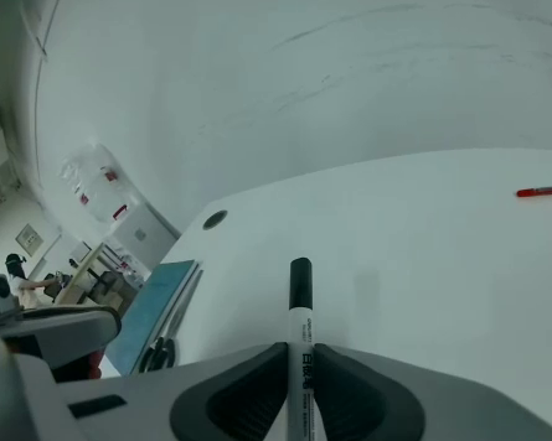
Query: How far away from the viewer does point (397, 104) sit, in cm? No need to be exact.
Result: Approximately 40 centimetres.
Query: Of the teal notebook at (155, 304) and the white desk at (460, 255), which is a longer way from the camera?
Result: The farther one is the teal notebook.
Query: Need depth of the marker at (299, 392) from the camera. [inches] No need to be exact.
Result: I'd estimate 3 inches.
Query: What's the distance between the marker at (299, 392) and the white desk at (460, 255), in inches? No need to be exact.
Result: It comes to 7 inches.
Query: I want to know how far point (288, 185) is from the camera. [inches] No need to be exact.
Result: Depth: 16 inches.
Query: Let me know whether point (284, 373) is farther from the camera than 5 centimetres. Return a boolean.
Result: True
